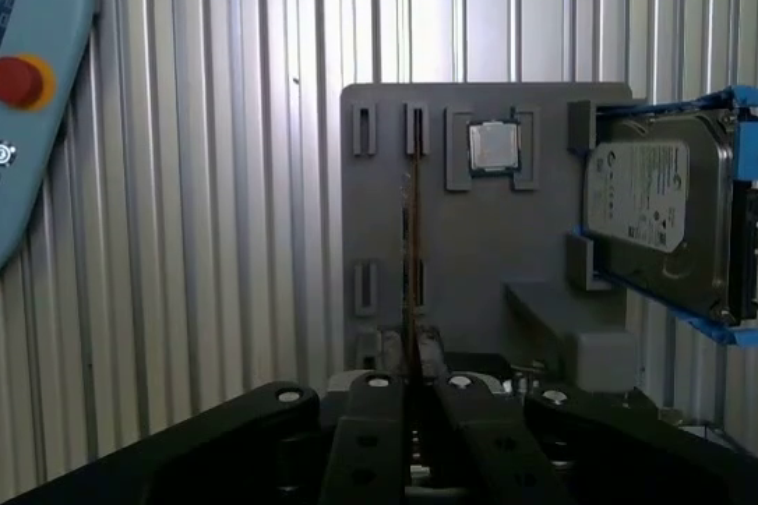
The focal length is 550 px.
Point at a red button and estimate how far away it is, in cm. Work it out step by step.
Location: (13, 80)
Opposite edges: (14, 57), (14, 106)
Size in pixels = 106 - 57 = 49 px
Physical size ≈ 3.0 cm
Distance = focal length · physical size / size in pixels = 550 · 3.0 / 49 = 33.7 cm
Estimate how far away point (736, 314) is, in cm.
24.8
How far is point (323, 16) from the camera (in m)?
0.386
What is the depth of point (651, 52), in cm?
39.3
